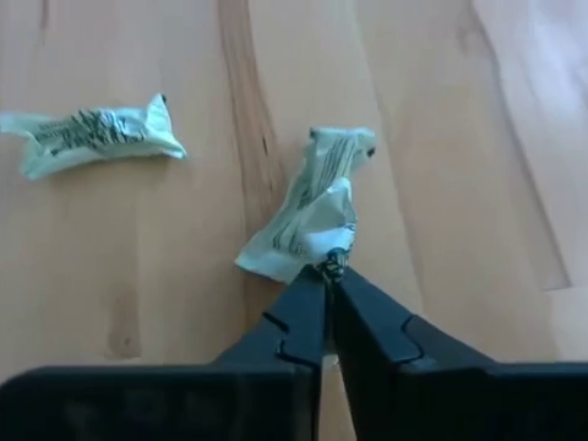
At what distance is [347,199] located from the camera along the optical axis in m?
0.126

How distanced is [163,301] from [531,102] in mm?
161

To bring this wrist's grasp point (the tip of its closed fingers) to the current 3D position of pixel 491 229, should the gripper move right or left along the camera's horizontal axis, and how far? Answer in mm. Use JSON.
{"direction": "right", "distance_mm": 59}

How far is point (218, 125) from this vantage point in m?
0.141

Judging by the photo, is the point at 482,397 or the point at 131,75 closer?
the point at 482,397

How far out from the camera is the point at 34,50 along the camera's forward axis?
141 millimetres

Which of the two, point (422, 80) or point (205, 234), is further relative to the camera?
point (422, 80)

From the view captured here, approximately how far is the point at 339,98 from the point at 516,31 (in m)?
0.092

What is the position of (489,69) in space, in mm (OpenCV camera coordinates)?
(82, -63, 166)

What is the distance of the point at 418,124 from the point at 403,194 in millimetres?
30

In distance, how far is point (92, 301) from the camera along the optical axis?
0.118 metres

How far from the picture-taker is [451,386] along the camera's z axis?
4.1cm

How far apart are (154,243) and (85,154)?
0.034m

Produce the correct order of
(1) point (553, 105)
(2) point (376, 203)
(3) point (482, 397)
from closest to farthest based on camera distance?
(3) point (482, 397)
(2) point (376, 203)
(1) point (553, 105)

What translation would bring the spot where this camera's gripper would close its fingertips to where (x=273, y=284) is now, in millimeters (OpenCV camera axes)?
(-18, 2, 17)

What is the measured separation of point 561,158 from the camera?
0.512ft

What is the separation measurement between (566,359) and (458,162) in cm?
7.6

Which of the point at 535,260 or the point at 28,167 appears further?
the point at 535,260

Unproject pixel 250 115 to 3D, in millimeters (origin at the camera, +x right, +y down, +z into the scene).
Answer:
(-16, -38, 144)

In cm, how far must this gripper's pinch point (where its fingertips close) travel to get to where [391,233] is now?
3.8

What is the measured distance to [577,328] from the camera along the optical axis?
13.5 cm

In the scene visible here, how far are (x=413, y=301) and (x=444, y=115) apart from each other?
0.074 meters

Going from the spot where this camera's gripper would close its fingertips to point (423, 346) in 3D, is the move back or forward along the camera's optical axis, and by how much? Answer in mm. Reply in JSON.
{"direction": "back", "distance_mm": 46}

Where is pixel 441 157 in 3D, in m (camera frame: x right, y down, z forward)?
(0.055, -0.024, 0.149)

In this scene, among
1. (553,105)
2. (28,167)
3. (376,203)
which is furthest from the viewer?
(553,105)

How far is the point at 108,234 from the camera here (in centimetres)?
12.5

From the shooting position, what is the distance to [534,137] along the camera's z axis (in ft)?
0.516
